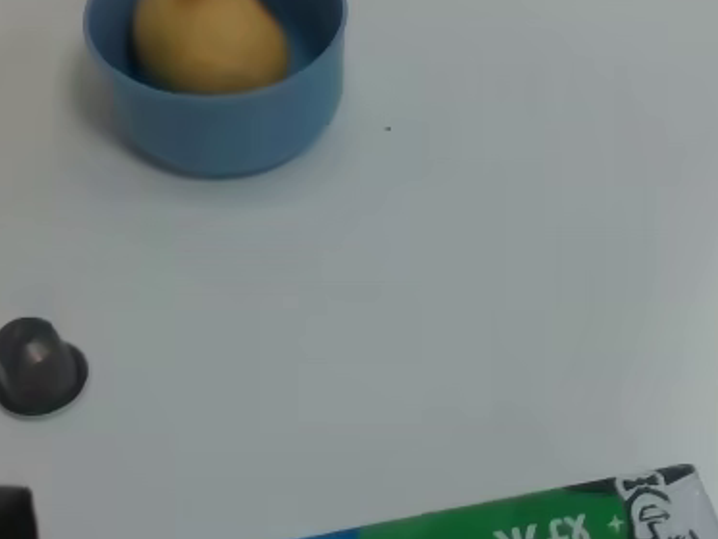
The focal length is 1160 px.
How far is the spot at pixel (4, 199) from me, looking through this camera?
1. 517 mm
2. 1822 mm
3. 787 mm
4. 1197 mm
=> 1
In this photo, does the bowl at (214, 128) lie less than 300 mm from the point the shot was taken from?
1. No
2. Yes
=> 1
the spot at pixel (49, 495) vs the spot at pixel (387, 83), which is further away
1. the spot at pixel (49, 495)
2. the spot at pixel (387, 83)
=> 2
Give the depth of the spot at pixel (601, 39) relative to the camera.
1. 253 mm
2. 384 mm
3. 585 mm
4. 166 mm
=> 3
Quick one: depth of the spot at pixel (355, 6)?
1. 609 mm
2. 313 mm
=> 1
